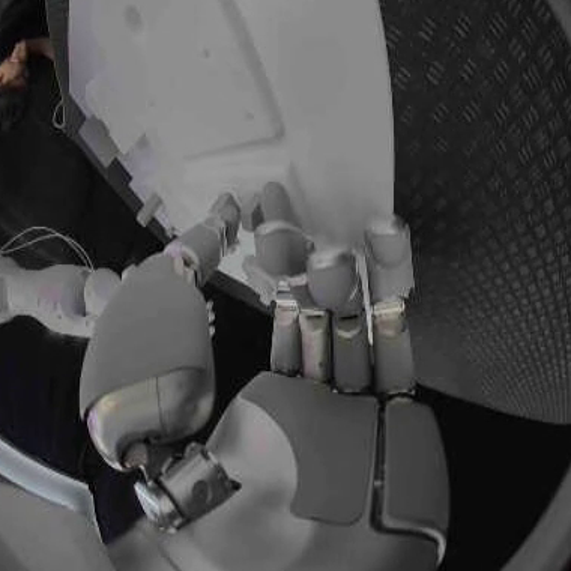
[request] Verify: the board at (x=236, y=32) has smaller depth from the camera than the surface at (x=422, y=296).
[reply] yep
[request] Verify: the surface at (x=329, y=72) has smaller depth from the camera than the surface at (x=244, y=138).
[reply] yep
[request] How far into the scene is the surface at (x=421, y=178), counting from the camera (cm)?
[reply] 7.4 cm
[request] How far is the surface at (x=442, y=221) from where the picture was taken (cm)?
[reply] 8.3 cm
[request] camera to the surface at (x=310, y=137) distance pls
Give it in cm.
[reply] 8.3 cm
